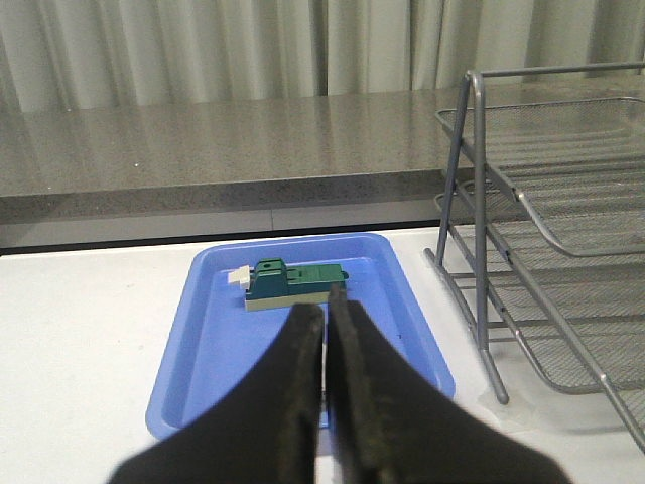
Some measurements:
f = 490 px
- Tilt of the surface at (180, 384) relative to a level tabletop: 64°
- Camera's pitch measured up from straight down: 62°
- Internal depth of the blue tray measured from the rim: 2.9 centimetres
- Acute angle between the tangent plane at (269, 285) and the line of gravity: 3°
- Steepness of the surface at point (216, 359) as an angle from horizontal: 2°
